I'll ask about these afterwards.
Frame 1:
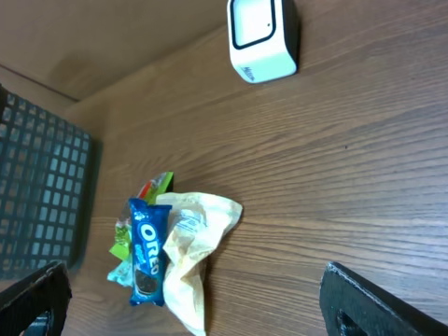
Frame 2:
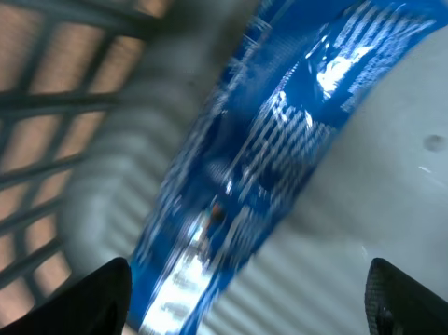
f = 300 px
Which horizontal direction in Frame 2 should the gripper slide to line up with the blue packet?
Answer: Right
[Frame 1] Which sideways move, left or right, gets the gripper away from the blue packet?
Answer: Right
